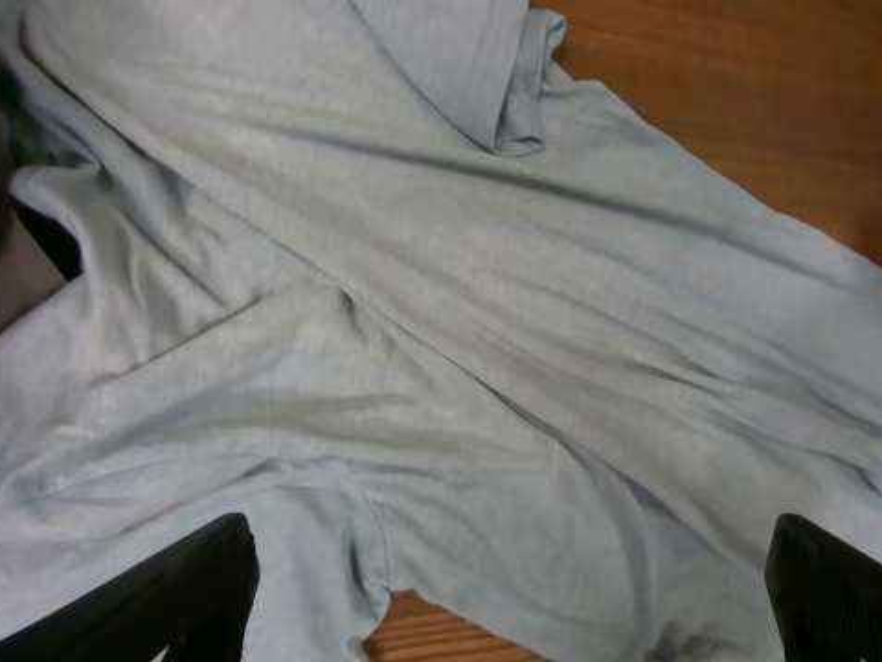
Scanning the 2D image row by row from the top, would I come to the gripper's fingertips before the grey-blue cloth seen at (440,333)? No.
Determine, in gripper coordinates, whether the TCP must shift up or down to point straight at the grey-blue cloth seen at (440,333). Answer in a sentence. In gripper coordinates, the vertical direction toward the grey-blue cloth seen at (440,333) is down.
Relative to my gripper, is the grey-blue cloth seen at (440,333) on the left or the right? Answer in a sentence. Relative to the end effector, the grey-blue cloth seen at (440,333) falls on the left.
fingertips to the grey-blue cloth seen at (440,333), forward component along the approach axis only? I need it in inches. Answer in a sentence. The fingertips would draw even with the grey-blue cloth seen at (440,333) after a forward move of 8.5 inches.
